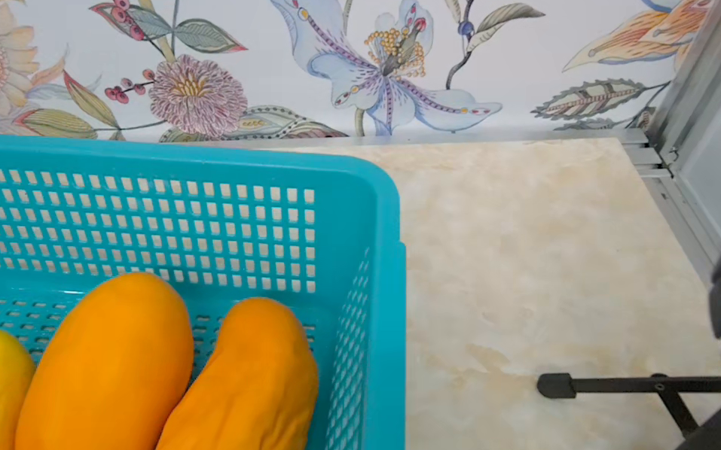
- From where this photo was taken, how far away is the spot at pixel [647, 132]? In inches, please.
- That's 21.5 in.
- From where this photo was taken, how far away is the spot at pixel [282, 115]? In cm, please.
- Around 49.8 cm.
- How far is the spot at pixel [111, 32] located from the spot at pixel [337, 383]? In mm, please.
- I get 337 mm.
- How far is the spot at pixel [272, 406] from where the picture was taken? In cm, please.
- I'd estimate 25.1 cm.
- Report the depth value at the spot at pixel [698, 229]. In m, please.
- About 0.465 m.
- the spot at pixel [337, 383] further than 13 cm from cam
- yep
